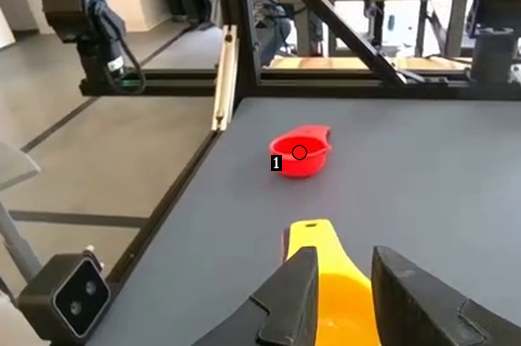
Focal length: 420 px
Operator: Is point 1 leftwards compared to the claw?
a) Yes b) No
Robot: a) Yes
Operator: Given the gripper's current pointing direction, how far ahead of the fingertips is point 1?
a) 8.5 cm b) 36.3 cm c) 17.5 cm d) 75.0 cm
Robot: b) 36.3 cm
